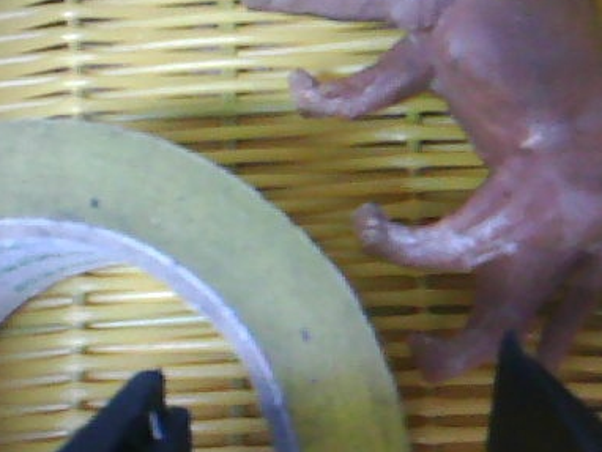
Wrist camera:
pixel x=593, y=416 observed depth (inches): 4
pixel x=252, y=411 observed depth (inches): 6
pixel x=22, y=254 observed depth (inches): 5
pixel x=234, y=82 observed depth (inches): 7
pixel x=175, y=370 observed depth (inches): 6
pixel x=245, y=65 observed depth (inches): 7
